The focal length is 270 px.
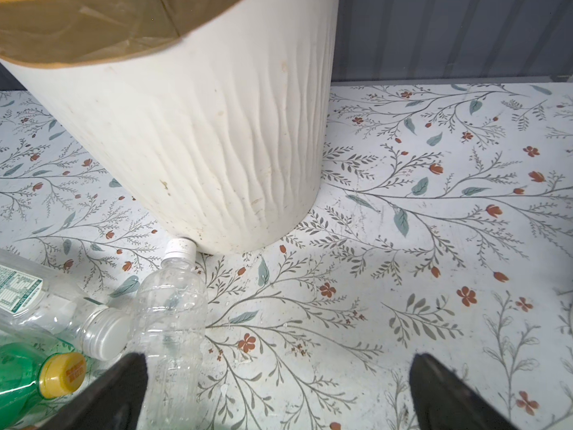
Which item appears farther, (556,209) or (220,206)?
(556,209)

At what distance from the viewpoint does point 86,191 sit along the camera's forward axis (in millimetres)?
377

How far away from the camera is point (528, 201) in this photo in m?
0.305

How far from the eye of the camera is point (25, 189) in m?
0.392

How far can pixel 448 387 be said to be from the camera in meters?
0.077

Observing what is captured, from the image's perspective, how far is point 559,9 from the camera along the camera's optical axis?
1.234ft

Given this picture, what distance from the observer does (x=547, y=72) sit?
0.441 m

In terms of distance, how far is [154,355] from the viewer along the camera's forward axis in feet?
0.646

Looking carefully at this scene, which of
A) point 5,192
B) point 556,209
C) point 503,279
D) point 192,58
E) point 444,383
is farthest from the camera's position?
point 5,192

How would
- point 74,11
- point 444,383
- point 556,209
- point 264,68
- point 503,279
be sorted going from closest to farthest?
point 444,383
point 74,11
point 264,68
point 503,279
point 556,209

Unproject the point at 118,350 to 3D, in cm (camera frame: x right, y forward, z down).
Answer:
(-15.6, 24.8, 11.8)

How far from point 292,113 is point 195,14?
8.8 cm

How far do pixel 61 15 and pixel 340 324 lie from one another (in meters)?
0.264

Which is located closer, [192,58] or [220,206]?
[192,58]

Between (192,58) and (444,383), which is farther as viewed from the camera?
(192,58)

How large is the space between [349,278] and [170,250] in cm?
17.9

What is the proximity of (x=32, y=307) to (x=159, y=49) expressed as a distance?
0.245 m

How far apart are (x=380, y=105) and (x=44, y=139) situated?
0.562m

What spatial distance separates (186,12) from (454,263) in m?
0.292

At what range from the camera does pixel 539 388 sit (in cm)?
21.7

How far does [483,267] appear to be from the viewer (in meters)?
0.270

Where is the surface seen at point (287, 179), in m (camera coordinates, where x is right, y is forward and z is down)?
(0.000, 0.236, -0.029)

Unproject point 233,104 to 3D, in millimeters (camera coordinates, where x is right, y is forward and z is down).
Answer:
(-31, 154, -59)
